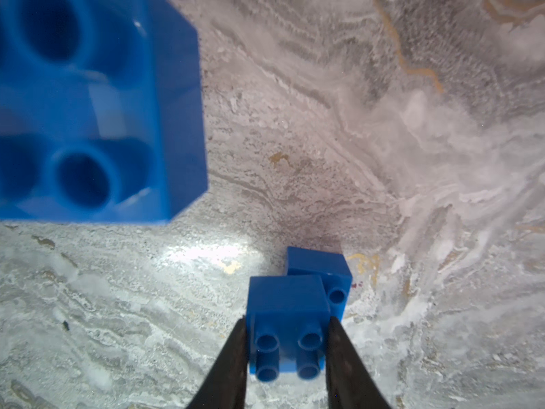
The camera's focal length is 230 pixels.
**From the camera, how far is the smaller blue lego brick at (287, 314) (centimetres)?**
It's about 8.5 centimetres away.

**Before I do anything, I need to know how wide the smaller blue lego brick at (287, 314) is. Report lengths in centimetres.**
3.0 centimetres, roughly.

